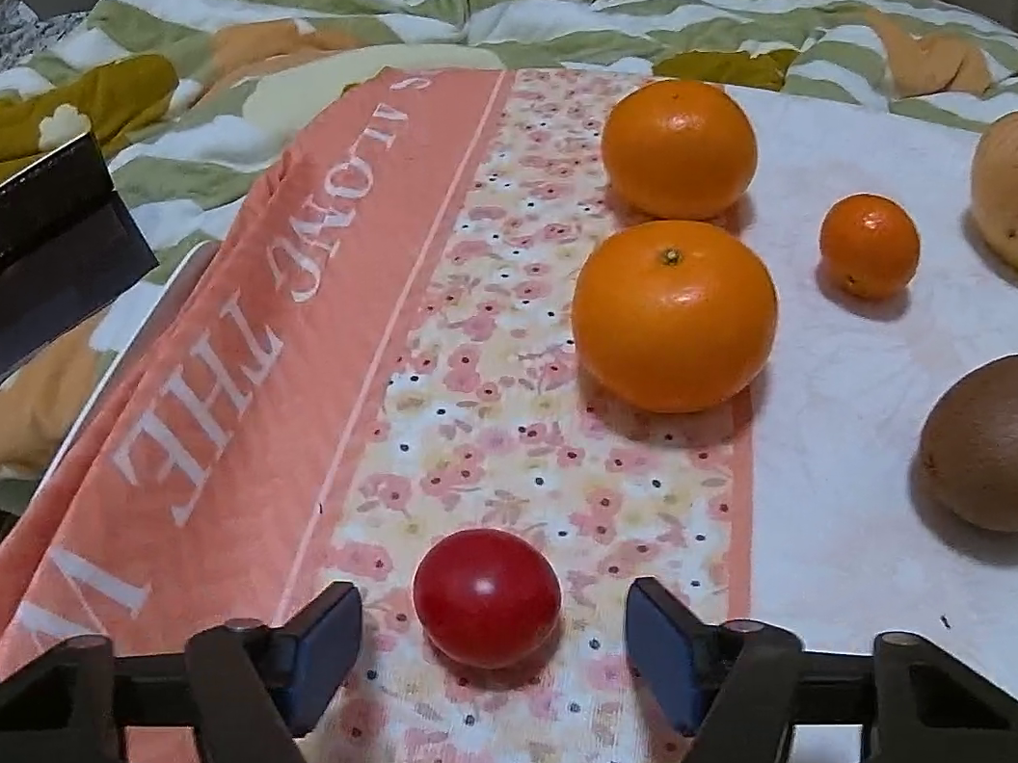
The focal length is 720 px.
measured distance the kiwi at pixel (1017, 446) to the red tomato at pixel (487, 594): 14 centimetres
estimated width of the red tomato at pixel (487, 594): 3 centimetres
